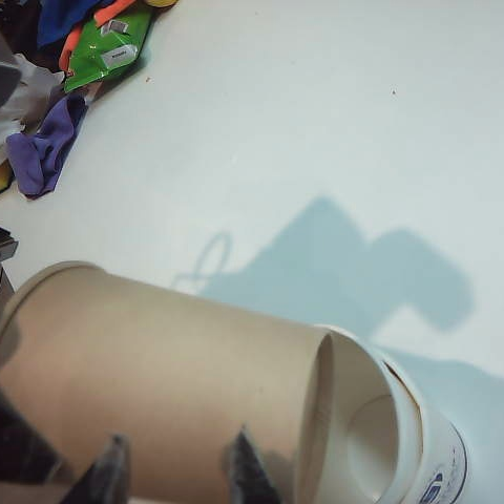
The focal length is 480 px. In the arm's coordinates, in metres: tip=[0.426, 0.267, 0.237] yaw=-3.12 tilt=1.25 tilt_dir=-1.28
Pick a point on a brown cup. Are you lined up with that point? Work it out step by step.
Brown cup: pixel (160, 372)
Going straight down, the gripper lands at: (274, 465)
Gap right in the picture ≈ -0.024 m
Gap up in the picture ≈ 0.024 m
Picture right, in the arm's axes = (cos(yaw), sin(yaw)) = (cos(-3.12), sin(-3.12)) = (-1.000, -0.022)
Picture up, in the arm's axes = (-sin(yaw), cos(yaw)) = (0.022, -1.000)
Move = gap right * picture right + gap up * picture up = -0.024 * (-1.000, -0.022) + 0.024 * (0.022, -1.000) = (0.025, -0.023) m
New position = tip + move = (0.426, 0.267) + (0.025, -0.023) = (0.451, 0.244) m
Length of the move = sqrt(0.025^2 + (-0.023)^2) = 0.034 m
Lined up (within 0.02 m)? 0.034 >= 0.02, so no
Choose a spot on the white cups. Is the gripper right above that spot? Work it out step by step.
White cups: pixel (411, 441)
Going straight down, the gripper lands at: (274, 465)
Gap right in the picture ≈ 0.011 m
Gap up in the picture ≈ 0.018 m
Picture right, in the arm's axes = (cos(yaw), sin(yaw)) = (cos(-3.12), sin(-3.12)) = (-1.000, -0.022)
Picture up, in the arm's axes = (-sin(yaw), cos(yaw)) = (0.022, -1.000)
Move = gap right * picture right + gap up * picture up = 0.011 * (-1.000, -0.022) + 0.018 * (0.022, -1.000) = (-0.011, -0.018) m
New position = tip + move = (0.426, 0.267) + (-0.011, -0.018) = (0.415, 0.249) m
Length of the move = sqrt((-0.011)^2 + (-0.018)^2) = 0.021 m
Lined up (within 0.02 m)? 0.021 >= 0.02, so no
